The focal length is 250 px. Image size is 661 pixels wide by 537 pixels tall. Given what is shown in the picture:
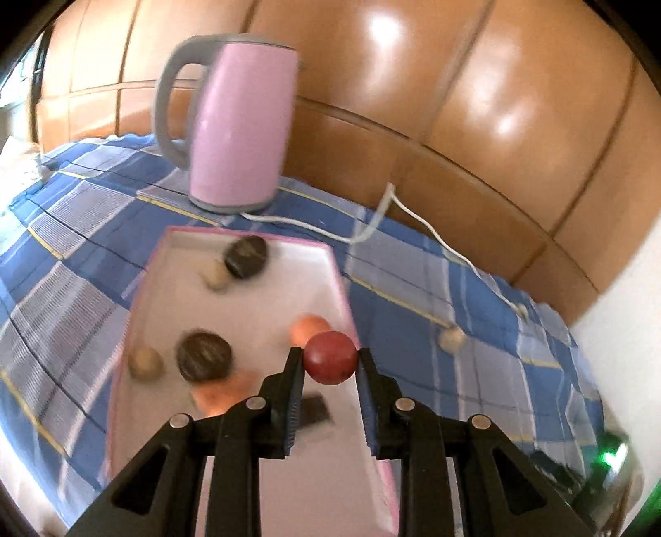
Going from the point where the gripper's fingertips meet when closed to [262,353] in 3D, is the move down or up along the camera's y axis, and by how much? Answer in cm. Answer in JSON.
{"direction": "down", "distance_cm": 2.2}

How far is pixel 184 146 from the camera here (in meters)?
0.26

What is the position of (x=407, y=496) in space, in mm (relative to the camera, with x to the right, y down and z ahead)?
(18, 48, 42)

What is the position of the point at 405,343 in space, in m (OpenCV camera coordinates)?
(0.088, 0.065, 0.279)

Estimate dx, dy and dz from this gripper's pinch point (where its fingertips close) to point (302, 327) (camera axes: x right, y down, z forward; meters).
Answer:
(-0.020, -0.003, 0.070)

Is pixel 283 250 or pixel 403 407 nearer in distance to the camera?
pixel 403 407

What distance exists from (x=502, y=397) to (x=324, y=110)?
21.66 inches

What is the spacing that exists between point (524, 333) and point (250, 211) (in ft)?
1.68

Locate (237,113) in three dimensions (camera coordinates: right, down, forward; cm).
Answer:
(-10.7, -20.6, 23.5)

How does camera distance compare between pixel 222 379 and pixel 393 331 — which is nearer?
pixel 222 379

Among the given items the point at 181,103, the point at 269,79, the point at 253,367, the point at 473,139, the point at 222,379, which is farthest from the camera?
the point at 181,103

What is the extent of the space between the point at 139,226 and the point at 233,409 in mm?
309

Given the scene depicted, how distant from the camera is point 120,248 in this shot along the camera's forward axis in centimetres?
22.6

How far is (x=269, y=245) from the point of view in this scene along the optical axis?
0.904 ft

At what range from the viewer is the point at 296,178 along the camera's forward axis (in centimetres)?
47.4

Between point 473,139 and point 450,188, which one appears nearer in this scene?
point 473,139

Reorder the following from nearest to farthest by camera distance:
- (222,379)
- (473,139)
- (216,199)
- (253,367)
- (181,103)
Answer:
(222,379) → (253,367) → (216,199) → (473,139) → (181,103)

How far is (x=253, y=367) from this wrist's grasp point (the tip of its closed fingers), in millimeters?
96

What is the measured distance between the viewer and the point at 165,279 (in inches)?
8.64

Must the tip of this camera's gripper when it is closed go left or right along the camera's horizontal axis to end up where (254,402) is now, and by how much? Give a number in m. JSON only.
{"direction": "left", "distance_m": 0.024}

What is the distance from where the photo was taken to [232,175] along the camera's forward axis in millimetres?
288

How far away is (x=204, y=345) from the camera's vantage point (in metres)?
0.17

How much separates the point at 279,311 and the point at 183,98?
1.772 ft

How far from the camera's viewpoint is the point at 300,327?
20.0 centimetres

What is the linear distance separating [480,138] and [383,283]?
0.33 meters

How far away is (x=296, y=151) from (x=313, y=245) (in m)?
0.27

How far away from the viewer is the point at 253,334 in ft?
0.71
